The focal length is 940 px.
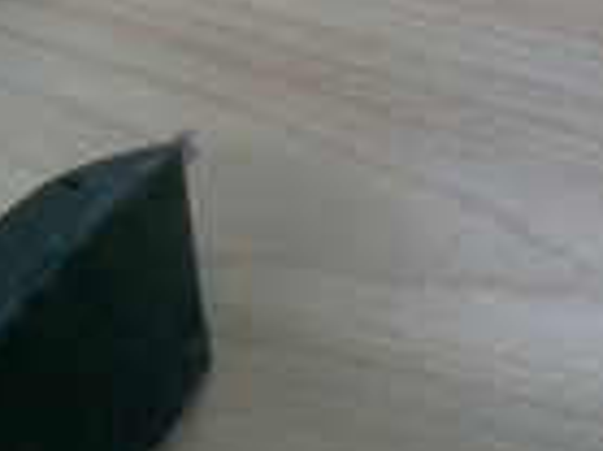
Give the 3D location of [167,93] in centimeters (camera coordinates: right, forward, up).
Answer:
(-2.0, 15.4, 2.1)

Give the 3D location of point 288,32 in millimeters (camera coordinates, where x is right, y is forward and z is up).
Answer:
(-2, 153, 31)

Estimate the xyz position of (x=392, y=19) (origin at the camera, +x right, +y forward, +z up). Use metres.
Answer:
(0.014, 0.149, 0.033)

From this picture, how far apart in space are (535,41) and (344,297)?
4.8 cm

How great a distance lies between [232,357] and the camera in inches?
5.25

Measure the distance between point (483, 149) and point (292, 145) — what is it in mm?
29

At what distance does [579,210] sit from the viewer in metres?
0.127

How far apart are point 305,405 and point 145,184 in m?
0.046

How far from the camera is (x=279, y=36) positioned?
0.153m

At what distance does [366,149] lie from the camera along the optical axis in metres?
0.141

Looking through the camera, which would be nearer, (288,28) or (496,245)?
(496,245)

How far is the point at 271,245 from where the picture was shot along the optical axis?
0.139m

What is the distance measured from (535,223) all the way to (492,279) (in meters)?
0.010

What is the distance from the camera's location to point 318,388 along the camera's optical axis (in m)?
0.128

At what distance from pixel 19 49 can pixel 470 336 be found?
0.292ft

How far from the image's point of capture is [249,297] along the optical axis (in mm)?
136

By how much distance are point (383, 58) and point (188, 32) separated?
3.3 centimetres

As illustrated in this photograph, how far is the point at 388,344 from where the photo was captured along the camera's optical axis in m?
0.128

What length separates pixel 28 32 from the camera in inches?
6.55
